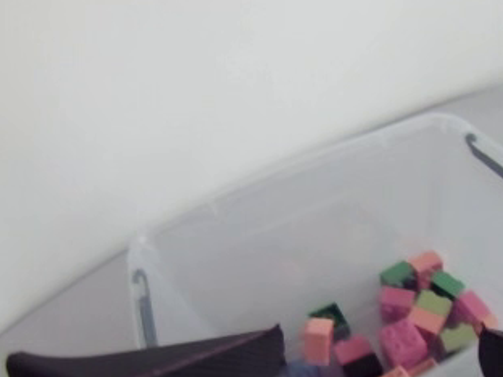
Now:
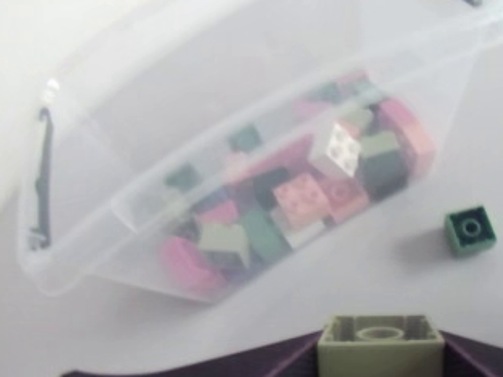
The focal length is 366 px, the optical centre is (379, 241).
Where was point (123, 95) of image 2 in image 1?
[221, 269]
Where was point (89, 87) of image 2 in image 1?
[188, 255]
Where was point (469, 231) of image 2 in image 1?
out of view
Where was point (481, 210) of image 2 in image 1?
out of view
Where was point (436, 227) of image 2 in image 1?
out of view
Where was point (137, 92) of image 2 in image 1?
[236, 268]
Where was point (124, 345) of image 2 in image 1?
out of view
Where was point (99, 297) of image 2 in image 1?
out of view
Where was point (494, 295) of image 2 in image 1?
out of view
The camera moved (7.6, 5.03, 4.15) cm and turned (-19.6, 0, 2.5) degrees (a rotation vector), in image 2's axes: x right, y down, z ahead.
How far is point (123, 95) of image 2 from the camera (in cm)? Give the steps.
In image 1: (221, 269)
Lens distortion: too large to triangulate
Depth by eye ≈ 21.7 cm
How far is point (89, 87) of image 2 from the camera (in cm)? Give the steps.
In image 1: (188, 255)
Lens distortion: too large to triangulate
Depth by eye ≈ 19.1 cm
